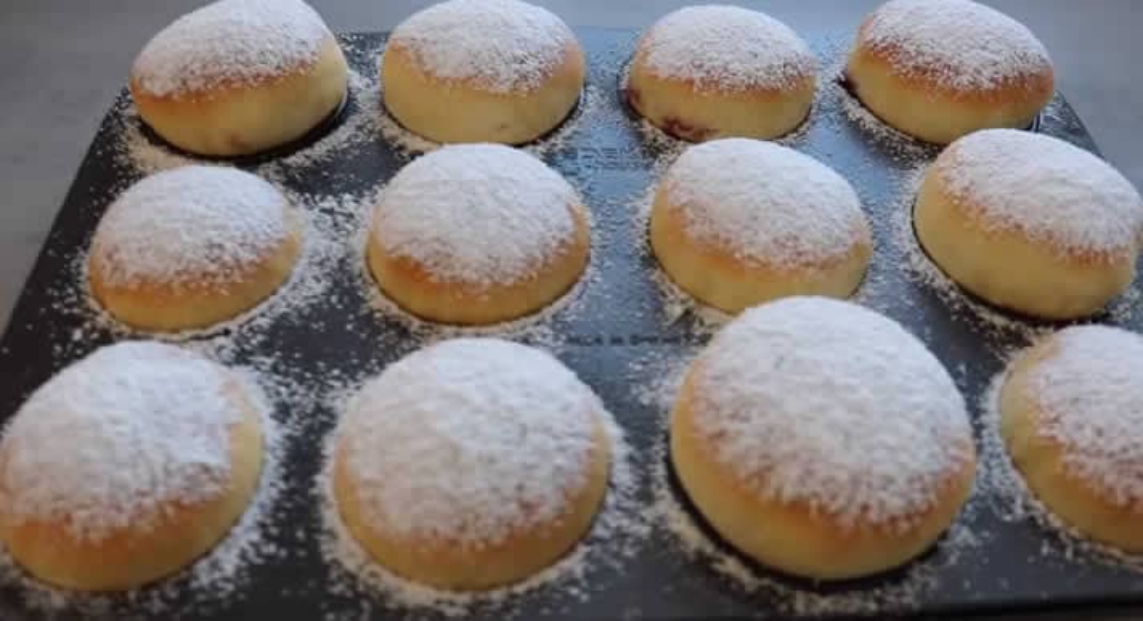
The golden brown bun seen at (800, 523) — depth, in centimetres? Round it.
40 centimetres.
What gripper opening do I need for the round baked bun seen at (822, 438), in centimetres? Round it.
8 centimetres.
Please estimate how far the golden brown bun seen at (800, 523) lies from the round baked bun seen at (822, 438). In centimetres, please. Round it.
2 centimetres.
